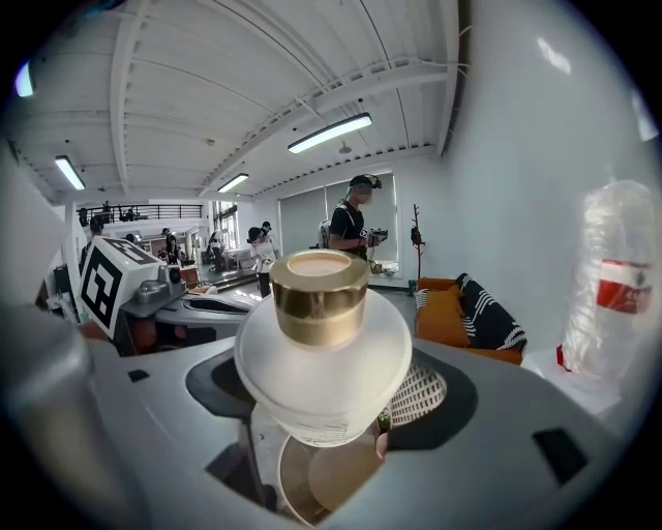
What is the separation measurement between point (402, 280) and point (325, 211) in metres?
2.592

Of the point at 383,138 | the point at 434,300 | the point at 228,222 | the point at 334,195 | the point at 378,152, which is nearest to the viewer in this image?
the point at 434,300

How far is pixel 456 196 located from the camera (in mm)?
2006

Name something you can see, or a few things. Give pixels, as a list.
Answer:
- small container [320, 347]

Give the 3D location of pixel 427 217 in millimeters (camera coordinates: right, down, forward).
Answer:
(1934, -771, 2593)

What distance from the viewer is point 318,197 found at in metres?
4.140

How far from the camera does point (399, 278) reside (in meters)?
3.186

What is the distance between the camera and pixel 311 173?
12.791ft

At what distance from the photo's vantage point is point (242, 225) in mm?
5021

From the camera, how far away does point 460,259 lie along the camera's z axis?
1.938m

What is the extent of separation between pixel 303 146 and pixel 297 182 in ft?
7.995

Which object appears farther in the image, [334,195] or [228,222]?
[228,222]

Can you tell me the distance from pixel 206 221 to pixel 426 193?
21.392ft

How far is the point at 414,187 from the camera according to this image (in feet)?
8.924

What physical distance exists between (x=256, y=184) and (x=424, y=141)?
14.050 ft

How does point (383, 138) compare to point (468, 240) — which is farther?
point (383, 138)

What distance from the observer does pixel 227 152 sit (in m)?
2.174

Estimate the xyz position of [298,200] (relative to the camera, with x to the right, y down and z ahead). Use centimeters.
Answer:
(-82.6, -175.1, 447.0)
